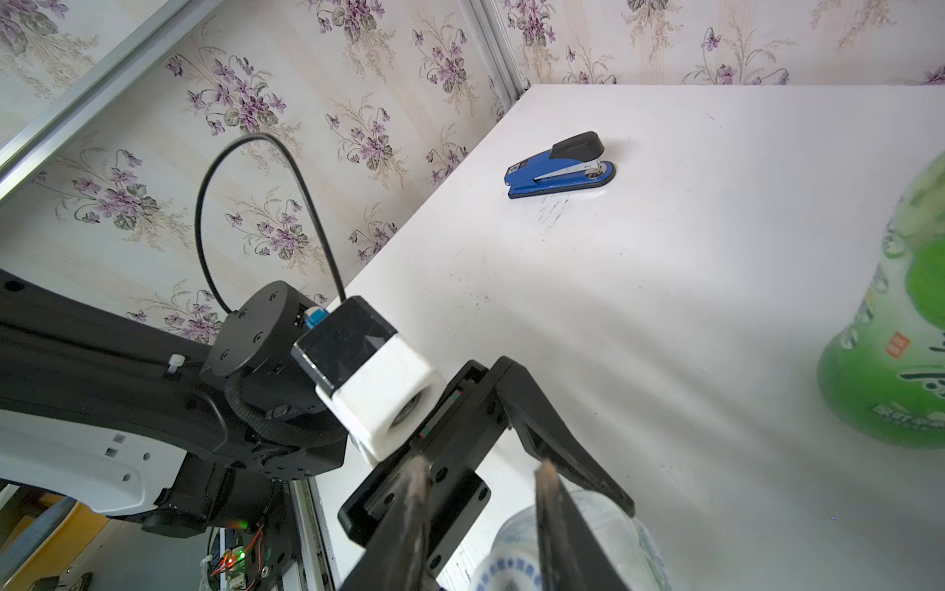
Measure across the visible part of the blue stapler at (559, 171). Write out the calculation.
True span ≈ 14.2 cm
Opposite edges: (509, 190), (600, 156)
Span in pixels = √((600 - 509)² + (190 - 156)²) = 97 px
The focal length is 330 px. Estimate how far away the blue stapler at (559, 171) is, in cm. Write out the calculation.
Distance from the camera = focal length × true span / span in pixels = 330 × 14.2 / 97 = 48.3 cm
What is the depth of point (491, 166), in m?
0.60
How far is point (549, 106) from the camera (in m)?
0.61
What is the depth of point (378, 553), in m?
0.06
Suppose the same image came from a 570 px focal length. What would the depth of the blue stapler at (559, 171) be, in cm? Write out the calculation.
Distance from the camera = focal length × true span / span in pixels = 570 × 14.2 / 97 = 83.4 cm
